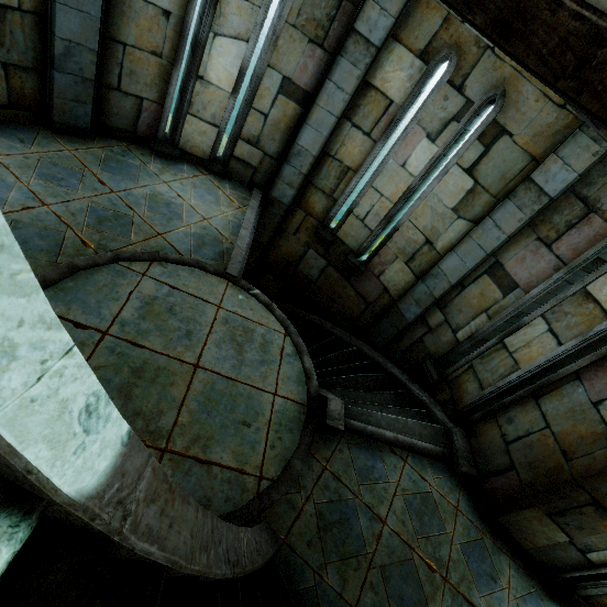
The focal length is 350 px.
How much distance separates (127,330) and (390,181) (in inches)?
194

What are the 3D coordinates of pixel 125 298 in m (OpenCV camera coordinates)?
(-2.10, -0.05, 4.25)

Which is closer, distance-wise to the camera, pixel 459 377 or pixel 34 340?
pixel 34 340

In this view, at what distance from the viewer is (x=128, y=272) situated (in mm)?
4505

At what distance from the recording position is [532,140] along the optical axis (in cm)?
498

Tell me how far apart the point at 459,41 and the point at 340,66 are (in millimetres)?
1716

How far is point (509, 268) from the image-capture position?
209 inches

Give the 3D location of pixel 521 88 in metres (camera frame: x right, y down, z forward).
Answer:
(3.05, -2.99, 4.92)

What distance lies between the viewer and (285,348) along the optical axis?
4.97 m

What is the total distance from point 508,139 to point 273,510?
5844 millimetres

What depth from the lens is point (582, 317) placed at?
4.40 m

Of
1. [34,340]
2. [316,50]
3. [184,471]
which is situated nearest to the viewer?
[34,340]

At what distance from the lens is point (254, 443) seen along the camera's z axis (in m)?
3.86

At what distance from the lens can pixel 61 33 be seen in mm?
4623

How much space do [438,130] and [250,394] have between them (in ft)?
16.4

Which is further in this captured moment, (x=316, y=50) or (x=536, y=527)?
(x=316, y=50)

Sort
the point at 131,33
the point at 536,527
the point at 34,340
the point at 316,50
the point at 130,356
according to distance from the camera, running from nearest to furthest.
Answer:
the point at 34,340 < the point at 130,356 < the point at 536,527 < the point at 131,33 < the point at 316,50

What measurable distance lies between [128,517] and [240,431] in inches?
110

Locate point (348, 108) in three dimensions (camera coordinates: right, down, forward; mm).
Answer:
(749, -3235, 5959)

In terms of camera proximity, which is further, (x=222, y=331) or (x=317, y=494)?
(x=222, y=331)

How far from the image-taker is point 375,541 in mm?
3797

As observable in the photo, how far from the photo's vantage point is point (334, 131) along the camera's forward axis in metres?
6.22

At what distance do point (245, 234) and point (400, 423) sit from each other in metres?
3.92
